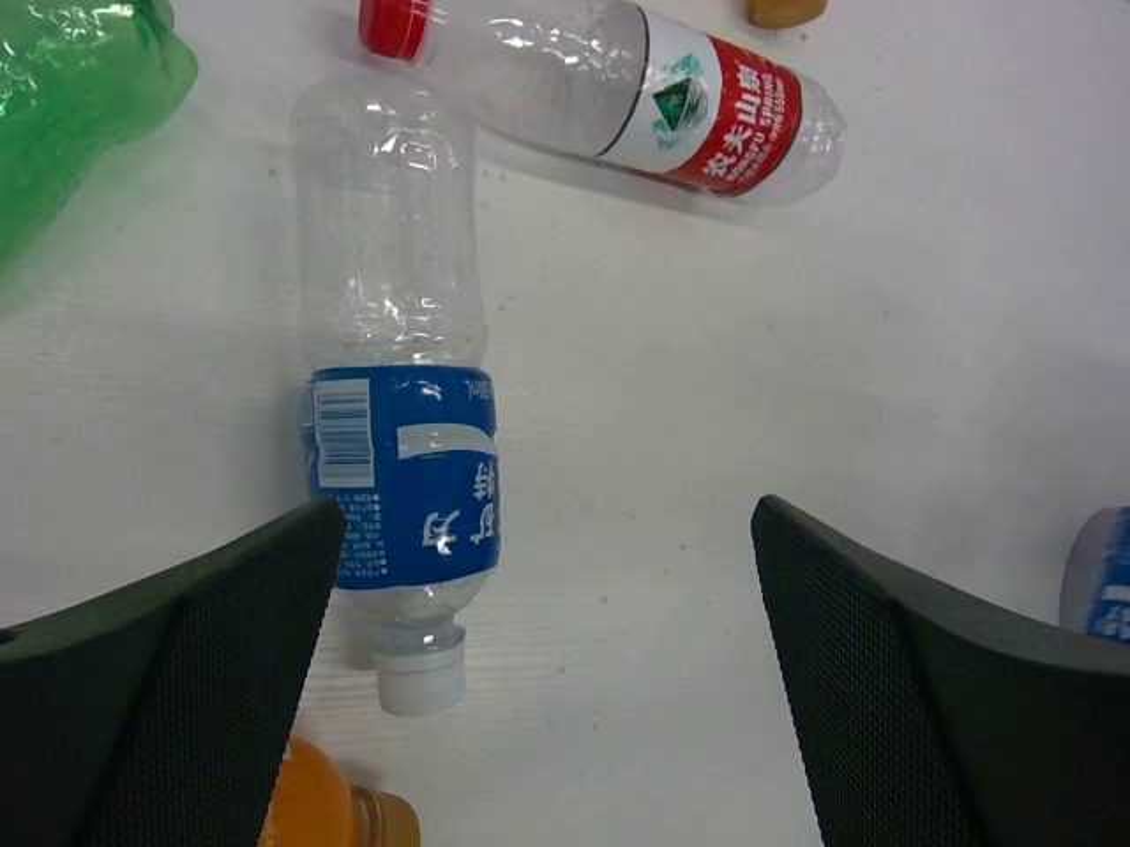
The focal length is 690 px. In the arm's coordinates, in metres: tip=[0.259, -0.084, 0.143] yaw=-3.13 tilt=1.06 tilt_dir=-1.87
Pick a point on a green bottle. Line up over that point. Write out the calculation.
Green bottle: at (96, 71)
Where the gripper would land: (428, 535)
Offset right in the picture: about -0.098 m
Offset up in the picture: about 0.128 m
Picture right, in the arm's axes = (cos(yaw), sin(yaw)) = (cos(-3.13), sin(-3.13)) = (-1.000, -0.012)
Picture up, in the arm's axes = (-sin(yaw), cos(yaw)) = (0.012, -1.000)
Move = offset right * picture right + offset up * picture up = -0.098 * (-1.000, -0.012) + 0.128 * (0.012, -1.000) = (0.100, -0.127) m
Goal = tip + move = (0.259, -0.084) + (0.100, -0.127) = (0.359, -0.211) m
Length of the move = sqrt(0.100^2 + (-0.127)^2) = 0.162 m
Lined up already (within 0.02 m)? 0.162 >= 0.02, so no
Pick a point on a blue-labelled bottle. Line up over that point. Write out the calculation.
Blue-labelled bottle: at (398, 427)
Where the gripper would land: (428, 535)
Offset right in the picture: about -0.012 m
Offset up in the picture: about 0.033 m
Picture right, in the arm's axes = (cos(yaw), sin(yaw)) = (cos(-3.13), sin(-3.13)) = (-1.000, -0.012)
Picture up, in the arm's axes = (-sin(yaw), cos(yaw)) = (0.012, -1.000)
Move = offset right * picture right + offset up * picture up = -0.012 * (-1.000, -0.012) + 0.033 * (0.012, -1.000) = (0.012, -0.033) m
Goal = tip + move = (0.259, -0.084) + (0.012, -0.033) = (0.271, -0.117) m
Length of the move = sqrt(0.012^2 + (-0.033)^2) = 0.035 m
Lined up already (within 0.02 m)? 0.035 >= 0.02, so no
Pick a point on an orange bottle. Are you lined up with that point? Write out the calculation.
Orange bottle: at (315, 810)
Where the gripper would land: (428, 535)
Offset right in the picture: about -0.028 m
Offset up in the picture: about -0.081 m
Picture right, in the arm's axes = (cos(yaw), sin(yaw)) = (cos(-3.13), sin(-3.13)) = (-1.000, -0.012)
Picture up, in the arm's axes = (-sin(yaw), cos(yaw)) = (0.012, -1.000)
Move = offset right * picture right + offset up * picture up = -0.028 * (-1.000, -0.012) + (-0.081) * (0.012, -1.000) = (0.027, 0.081) m
Goal = tip + move = (0.259, -0.084) + (0.027, 0.081) = (0.286, -0.003) m
Length of the move = sqrt(0.027^2 + 0.081^2) = 0.085 m
Lined up (within 0.02 m)? 0.085 >= 0.02, so no
